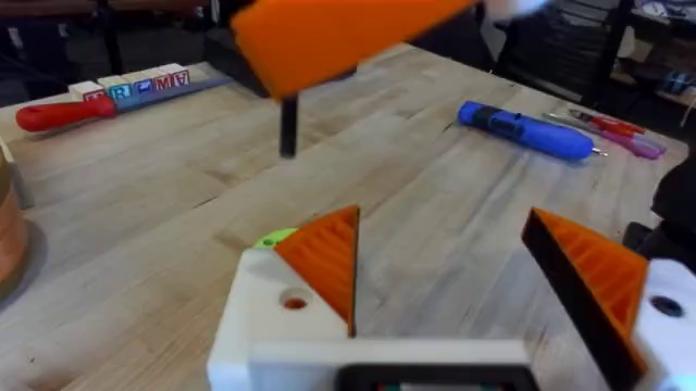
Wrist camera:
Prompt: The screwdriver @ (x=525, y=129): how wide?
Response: 4.4 centimetres

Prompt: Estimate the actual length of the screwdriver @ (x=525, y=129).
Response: 20.6 centimetres

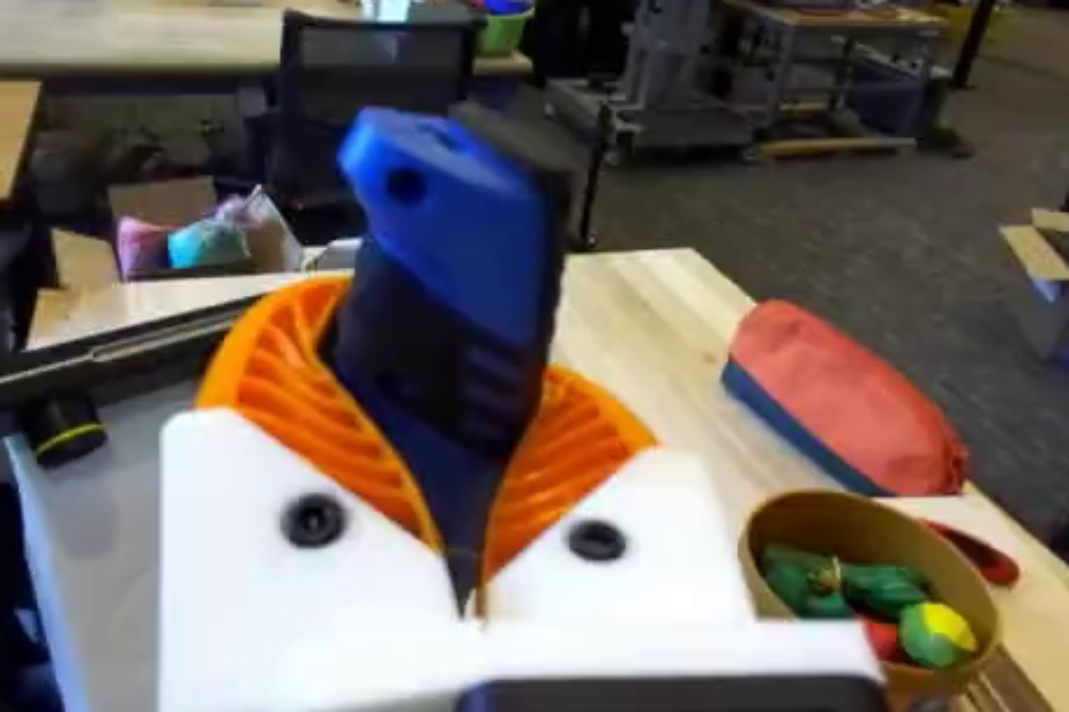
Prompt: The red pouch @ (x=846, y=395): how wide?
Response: 10.4 centimetres

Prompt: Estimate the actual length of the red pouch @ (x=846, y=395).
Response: 23.4 centimetres

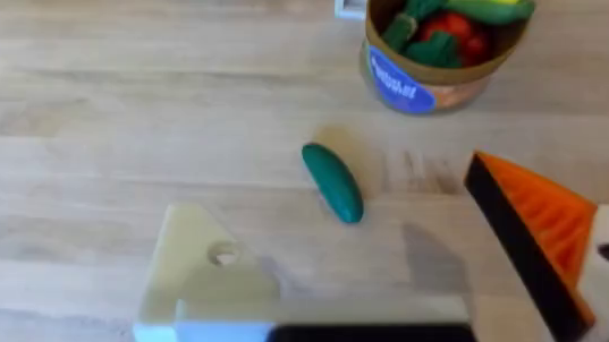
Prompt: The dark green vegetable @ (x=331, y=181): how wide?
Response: 3.5 centimetres

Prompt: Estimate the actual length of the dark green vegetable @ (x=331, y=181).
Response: 8.9 centimetres

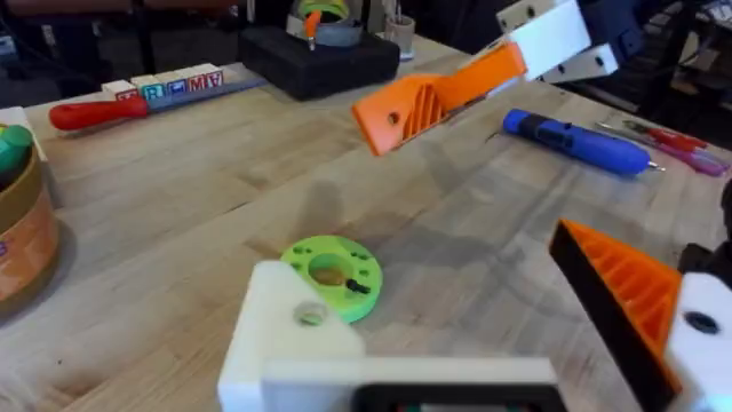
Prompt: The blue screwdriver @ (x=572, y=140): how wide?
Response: 4.4 centimetres

